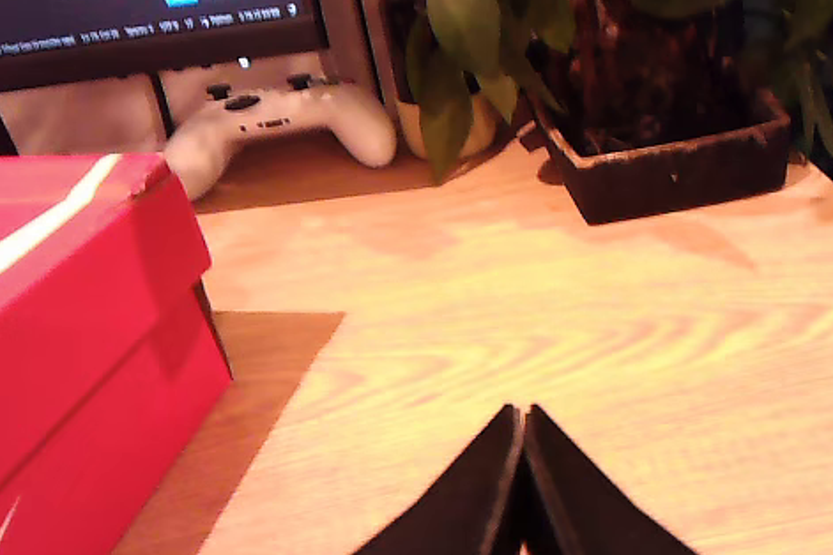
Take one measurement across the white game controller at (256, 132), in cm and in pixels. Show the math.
Actual span ≈ 14.6 cm
Opposite edges: (165, 149), (385, 110)
Apparent span = √((385 − 165)² + (149 − 110)²) = 223 px
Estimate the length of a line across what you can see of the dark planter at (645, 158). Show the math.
Actual span ≈ 12.4 cm
Opposite edges: (557, 164), (787, 150)
Apparent span = √((787 − 557)² + (164 − 150)²) = 230 px
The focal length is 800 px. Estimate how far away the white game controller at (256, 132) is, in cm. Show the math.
Depth = focal length × actual span / apparent span = 800 × 14.6 / 223 = 52.4 cm
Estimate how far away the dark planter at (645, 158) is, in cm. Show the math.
Depth = focal length × actual span / apparent span = 800 × 12.4 / 230 = 43.1 cm
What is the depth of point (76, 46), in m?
0.422
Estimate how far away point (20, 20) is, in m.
0.416
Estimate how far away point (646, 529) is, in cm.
9.0
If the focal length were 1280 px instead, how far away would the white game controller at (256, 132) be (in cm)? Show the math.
Depth = focal length × actual span / apparent span = 1280 × 14.6 / 223 = 83.8 cm
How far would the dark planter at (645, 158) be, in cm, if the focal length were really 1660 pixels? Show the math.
Depth = focal length × actual span / apparent span = 1660 × 12.4 / 230 = 89.5 cm
